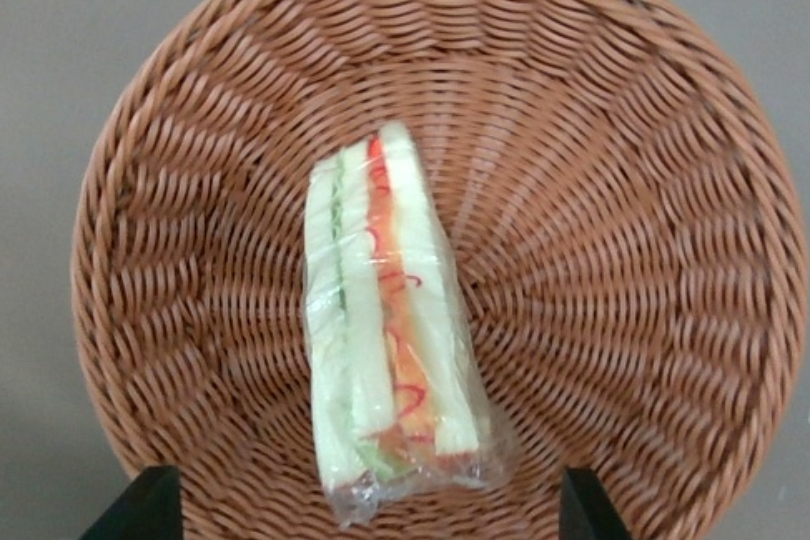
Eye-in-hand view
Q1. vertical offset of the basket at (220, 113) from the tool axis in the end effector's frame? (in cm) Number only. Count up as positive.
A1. 9.9

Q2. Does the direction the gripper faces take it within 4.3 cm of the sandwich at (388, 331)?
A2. yes

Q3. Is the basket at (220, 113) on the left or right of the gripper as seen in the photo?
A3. left

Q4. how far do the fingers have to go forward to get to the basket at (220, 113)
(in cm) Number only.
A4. 12.7

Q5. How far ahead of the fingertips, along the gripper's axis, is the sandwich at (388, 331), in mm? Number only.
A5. 48

